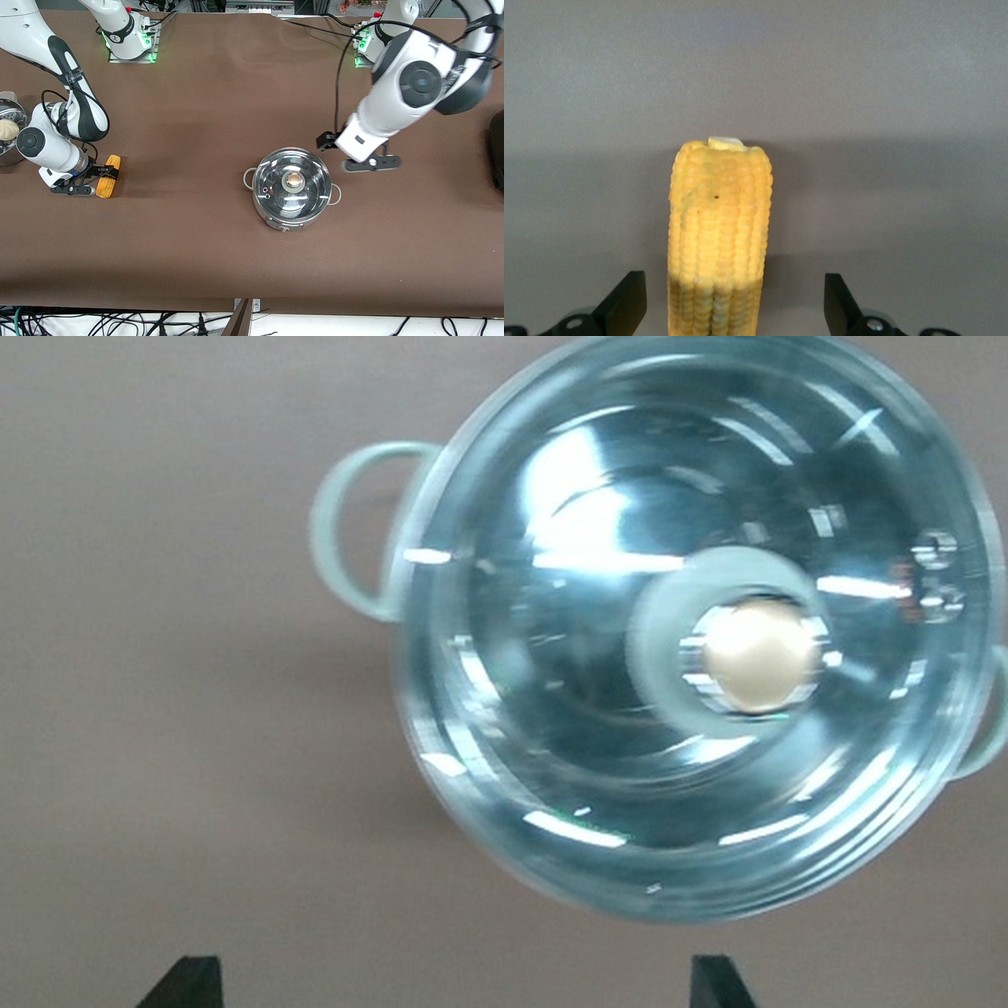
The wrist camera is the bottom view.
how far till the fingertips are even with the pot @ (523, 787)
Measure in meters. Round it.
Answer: About 0.19 m along the axis.
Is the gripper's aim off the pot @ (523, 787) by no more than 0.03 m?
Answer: yes
